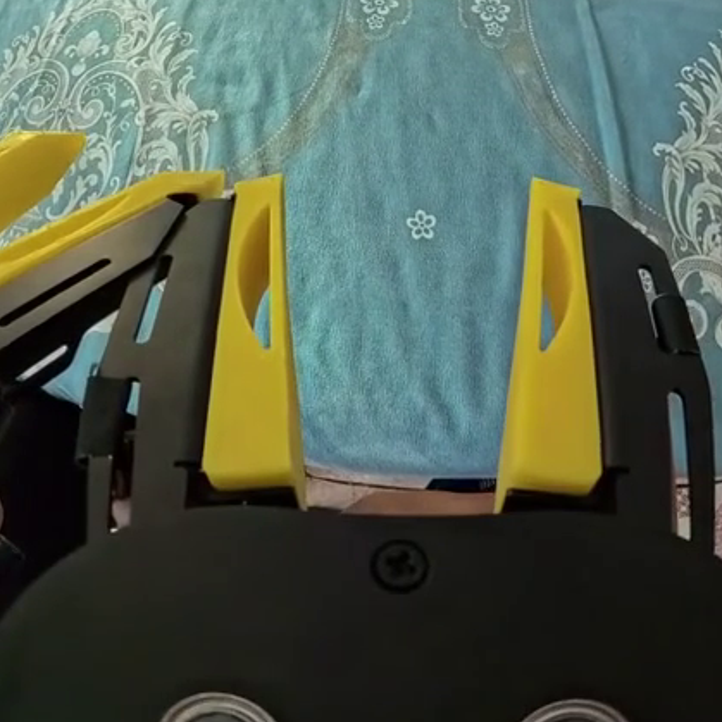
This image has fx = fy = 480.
camera to the spot at pixel (x=712, y=262) distance pls
(Unit: cm) Number only.
39.3

Find the real distance, not the image one, between the spot at pixel (x=311, y=169) and the spot at pixel (x=622, y=114). (Unit: cm) Number only.
33.5

Where along the depth axis is the spot at pixel (x=622, y=114), counting from the camera (cm)? Number only.
41.1

In this picture, how far from the camera is the spot at pixel (x=311, y=169) (cm)? Number only.
44.0

What is the direct line distance between the spot at pixel (x=616, y=57) and the spot at pixel (x=186, y=19) (cm)? Number only.
52.6

How far is the spot at pixel (x=616, y=57) from me, looking through this camera (cm)? Number only.
41.4

depth from camera for the spot at pixel (x=186, y=19)
(Unit: cm) Number only.
47.1

